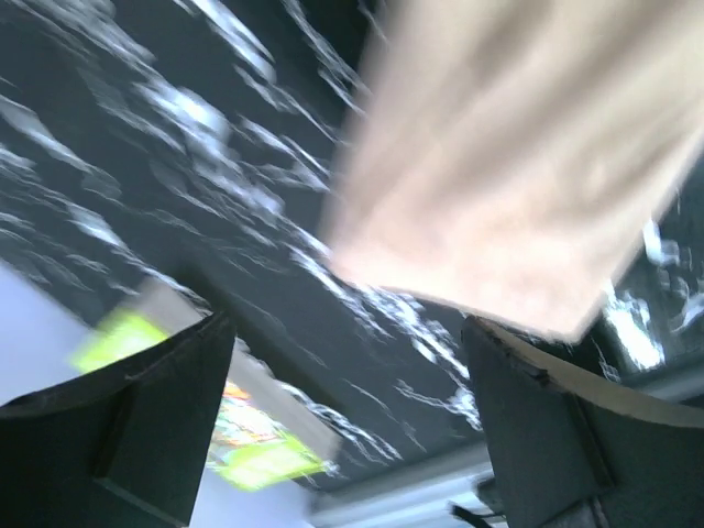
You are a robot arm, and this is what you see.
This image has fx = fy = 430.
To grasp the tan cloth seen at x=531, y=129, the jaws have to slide right.
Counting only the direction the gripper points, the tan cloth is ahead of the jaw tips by 3.9 inches.
